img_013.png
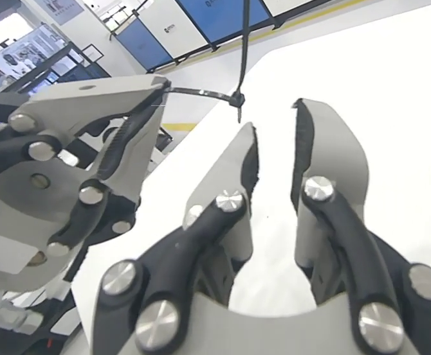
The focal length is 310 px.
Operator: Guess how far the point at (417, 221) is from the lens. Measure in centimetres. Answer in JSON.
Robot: {"answer_cm": 19.0}
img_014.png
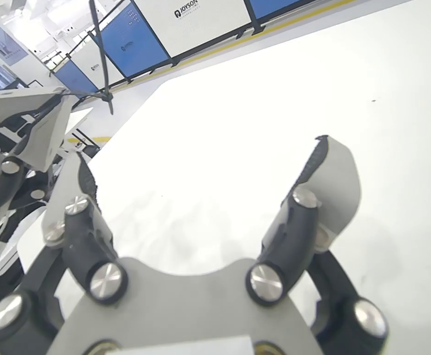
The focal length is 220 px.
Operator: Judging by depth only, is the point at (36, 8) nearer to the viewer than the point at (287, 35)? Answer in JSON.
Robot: {"answer": false}
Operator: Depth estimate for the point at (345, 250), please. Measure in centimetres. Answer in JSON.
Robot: {"answer_cm": 17.3}
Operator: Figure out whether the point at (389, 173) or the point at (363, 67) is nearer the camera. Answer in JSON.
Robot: {"answer": "point at (389, 173)"}
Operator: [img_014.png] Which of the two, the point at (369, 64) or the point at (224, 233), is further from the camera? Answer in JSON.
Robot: {"answer": "point at (369, 64)"}
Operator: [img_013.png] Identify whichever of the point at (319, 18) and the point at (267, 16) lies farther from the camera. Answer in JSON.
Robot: {"answer": "point at (267, 16)"}
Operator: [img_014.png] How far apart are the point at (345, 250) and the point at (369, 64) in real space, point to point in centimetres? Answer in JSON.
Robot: {"answer_cm": 23.5}
